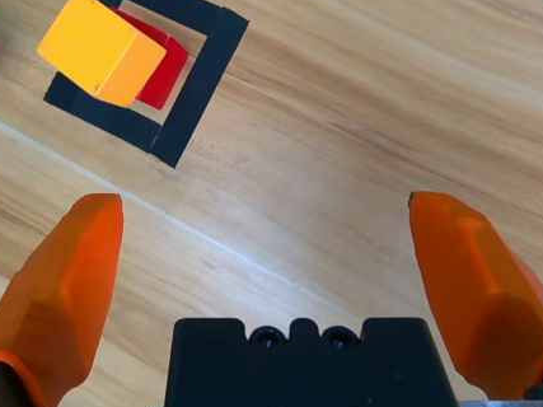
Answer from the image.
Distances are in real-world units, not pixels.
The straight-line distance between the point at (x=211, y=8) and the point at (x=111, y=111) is 0.09 m.
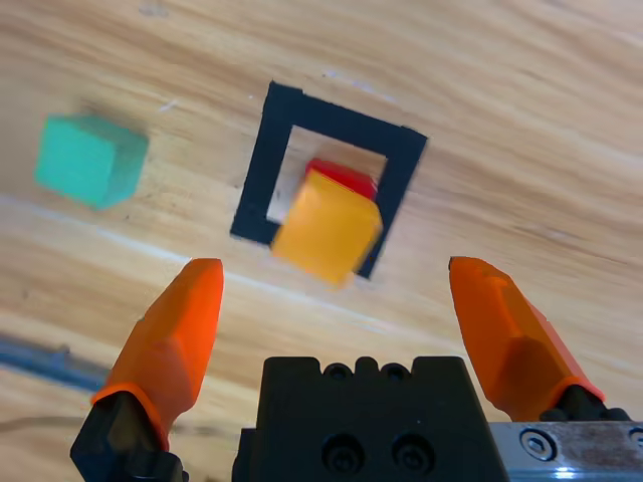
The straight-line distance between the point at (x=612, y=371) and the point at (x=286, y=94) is 0.31 m.
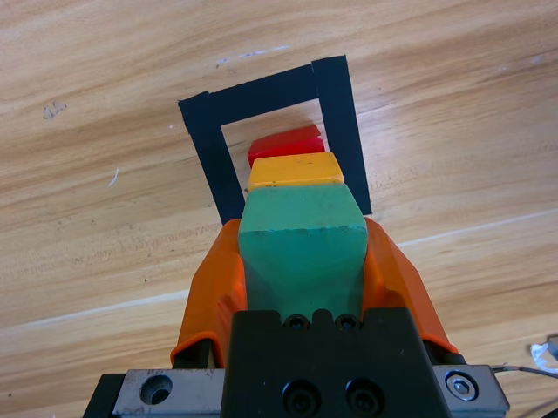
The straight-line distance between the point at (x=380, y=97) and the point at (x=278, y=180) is 0.10 m.
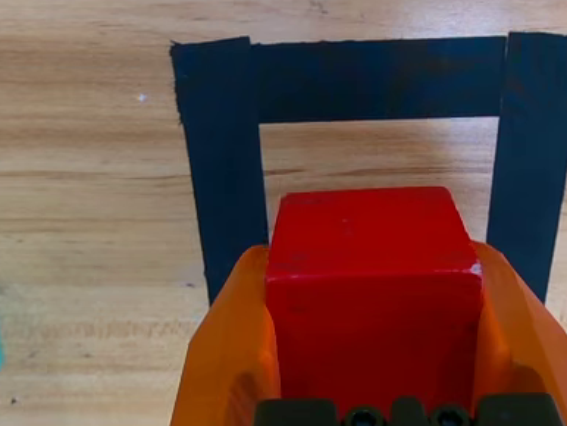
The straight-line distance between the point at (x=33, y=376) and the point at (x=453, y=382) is 0.14 m.
